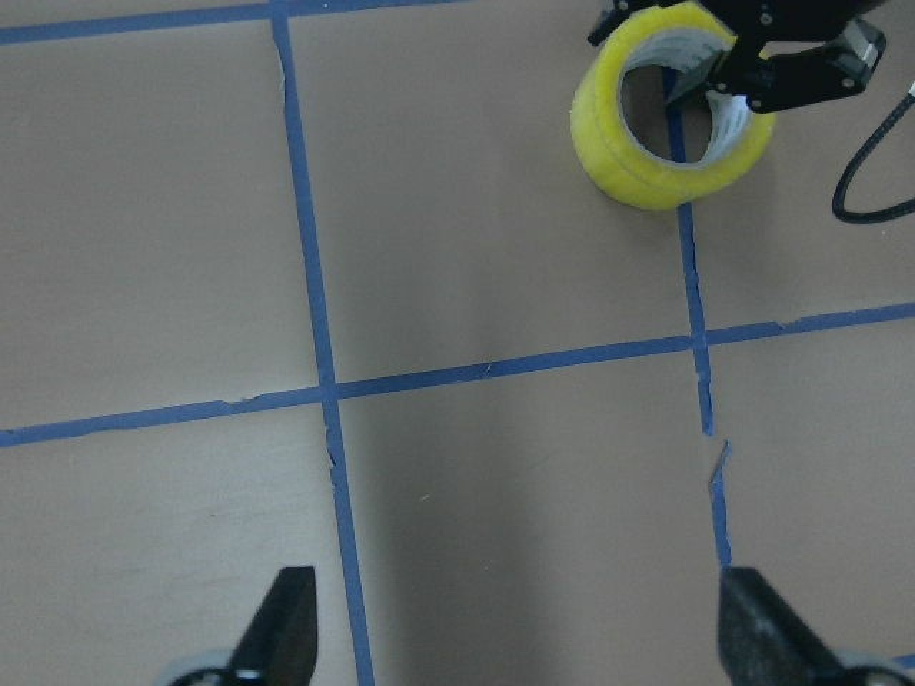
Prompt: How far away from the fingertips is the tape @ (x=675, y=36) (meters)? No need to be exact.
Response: 0.35 meters.

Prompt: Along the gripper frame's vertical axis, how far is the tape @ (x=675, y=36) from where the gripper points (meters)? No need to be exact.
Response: Up: 0.21 meters.

